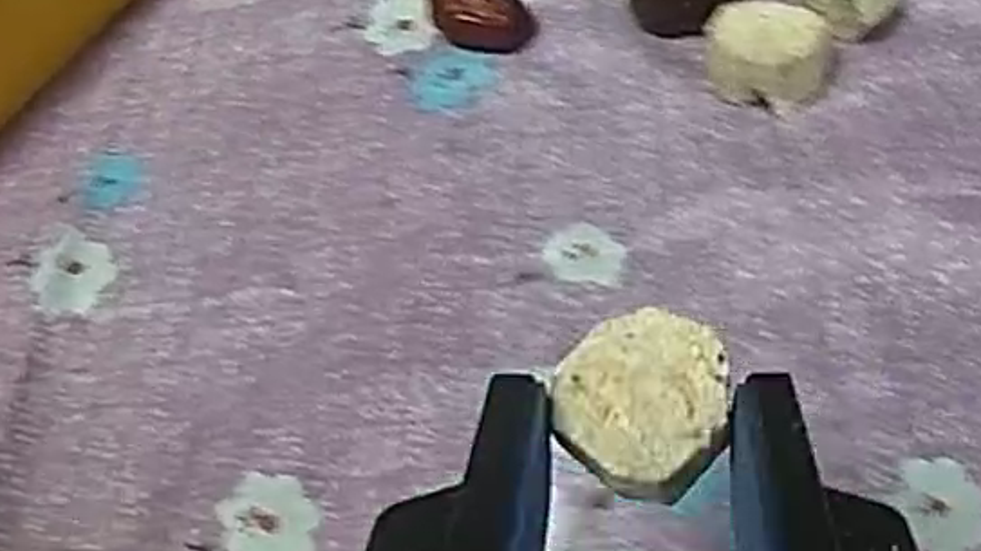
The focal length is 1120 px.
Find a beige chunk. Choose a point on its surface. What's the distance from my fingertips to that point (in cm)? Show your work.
Where the fingertips would meet: pixel (639, 440), depth ≈ 12.9 cm
Beige chunk: pixel (638, 392), depth ≈ 11.7 cm
Ahead = object depth − fingertip depth = 11.7 − 12.9 = -1.2 cm
Right of the fingertips ≈ 0.0 cm
Down from the fingertips ≈ -0.9 cm
Straight-line distance = √(ahead² + right² + down²) = √((-1.2)² + 0.0² + (-0.9)²) = 1.5 cm
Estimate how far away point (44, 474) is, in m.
0.186
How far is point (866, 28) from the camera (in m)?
0.265
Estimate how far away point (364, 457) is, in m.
0.188
